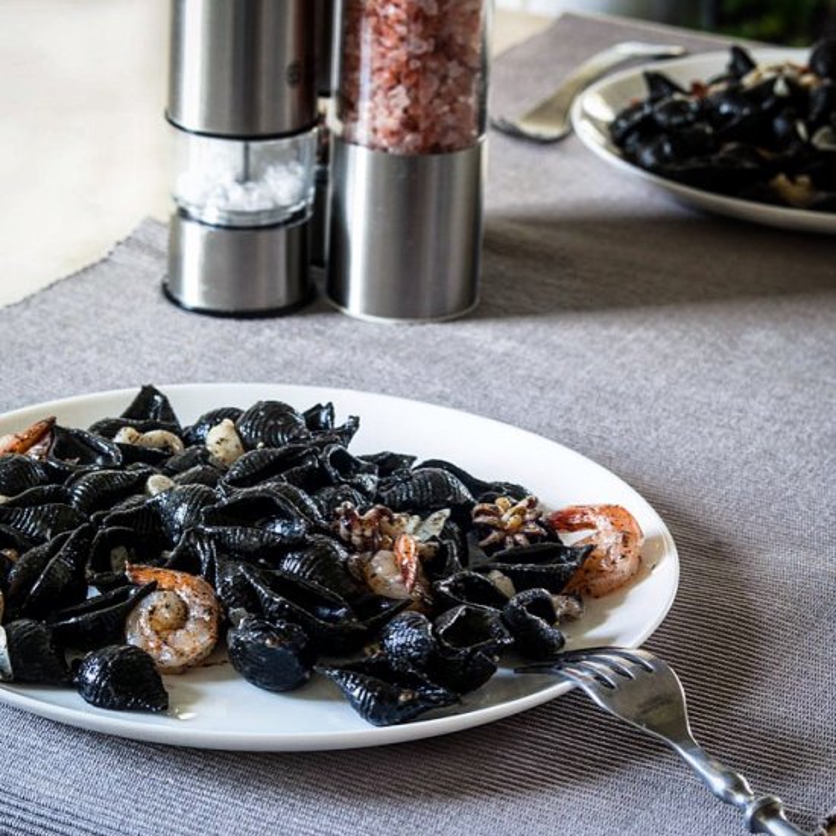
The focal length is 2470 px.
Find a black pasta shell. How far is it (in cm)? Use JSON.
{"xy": [386, 692], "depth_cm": 76.6}
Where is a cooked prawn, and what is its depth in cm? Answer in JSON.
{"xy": [174, 617], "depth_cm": 79.4}
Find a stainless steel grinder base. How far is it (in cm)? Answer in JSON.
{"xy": [405, 233], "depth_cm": 115.0}
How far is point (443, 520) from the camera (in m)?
0.86
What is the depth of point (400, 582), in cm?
81.8
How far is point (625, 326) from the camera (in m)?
1.19
